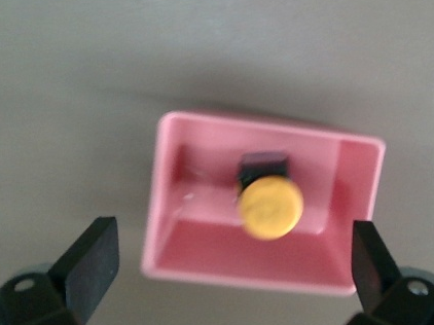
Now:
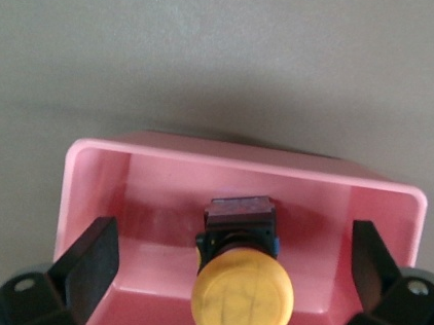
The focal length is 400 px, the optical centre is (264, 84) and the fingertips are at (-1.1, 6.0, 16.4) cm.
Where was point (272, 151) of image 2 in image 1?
[283, 119]
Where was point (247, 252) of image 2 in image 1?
[272, 178]
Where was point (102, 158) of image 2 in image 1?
[178, 125]
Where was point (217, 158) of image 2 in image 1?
[253, 121]
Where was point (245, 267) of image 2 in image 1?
[271, 187]
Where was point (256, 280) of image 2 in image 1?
[278, 194]
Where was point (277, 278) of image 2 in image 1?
[291, 193]
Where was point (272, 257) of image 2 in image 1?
[287, 181]
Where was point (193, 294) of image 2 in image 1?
[241, 204]
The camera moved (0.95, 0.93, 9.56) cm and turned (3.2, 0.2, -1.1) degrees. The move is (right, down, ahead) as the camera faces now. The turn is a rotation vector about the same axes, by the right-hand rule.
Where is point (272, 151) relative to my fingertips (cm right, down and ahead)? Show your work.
In image 1: (283, 119)
Lens distortion: small
Corrected for the turn = (283, 119) rotated by (-3.2, -0.2, 1.1) degrees = (281, 142)
Disparity in x = 281 - 272 = 9 px, too small to triangulate
Depth ≈ 21.6 cm
Right of the camera = (x - centre x) × depth / focal length = (272 - 264) × 21.6 / 400 = 0.4 cm
Down from the camera = (y - centre y) × depth / focal length = (151 - 84) × 21.6 / 400 = 3.6 cm
From the fingertips = (right, down, depth) - fingertips = (0.4, 3.6, 21.6) - (-1.1, 6.0, 16.4) = (1.5, -2.4, 5.2) cm
Between the fingers? no
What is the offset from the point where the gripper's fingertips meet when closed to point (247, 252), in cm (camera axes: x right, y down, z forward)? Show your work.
In image 1: (272, 178)
Lens distortion: small
Corrected for the turn = (272, 178) rotated by (-3.2, -0.2, 1.1) degrees = (269, 202)
Disparity in y = 202 - 252 = -50 px
Pixels from centre = 202 - 84 = 118 px
Depth = (focal length × move down - pixels from centre × move ahead) / disparity = (400 × 0.93 - 118 × 9.56) / (-50) = (372 - 1128.08) / (-50) = -756.08 / (-50) = 15.1 cm
Right of the camera = (x - centre x) × depth / focal length = (247 - 264) × 15.1 / 400 = -0.6 cm
Down from the camera = (y - centre y) × depth / focal length = (252 - 84) × 15.1 / 400 = 6.3 cm
From the fingertips = (right, down, depth) - fingertips = (-0.6, 6.3, 15.1) - (-1.1, 6.0, 16.4) = (0.5, 0.3, -1.3) cm
Between the fingers? yes
